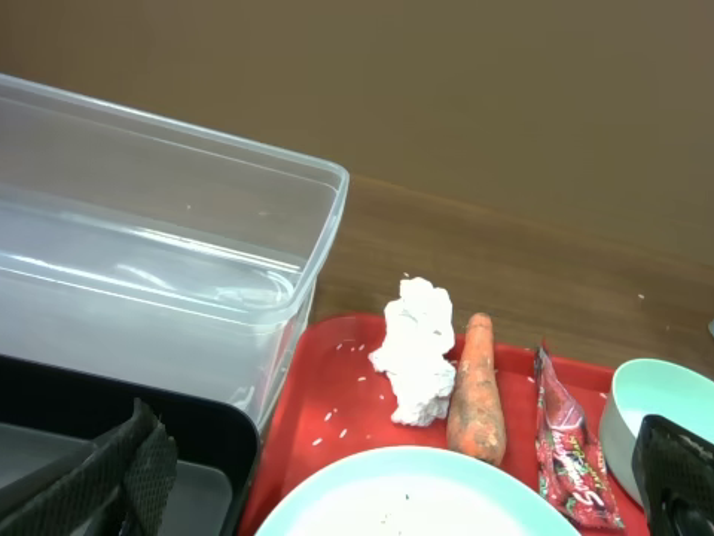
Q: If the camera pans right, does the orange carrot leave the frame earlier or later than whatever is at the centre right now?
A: later
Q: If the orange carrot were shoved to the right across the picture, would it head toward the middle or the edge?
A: the edge
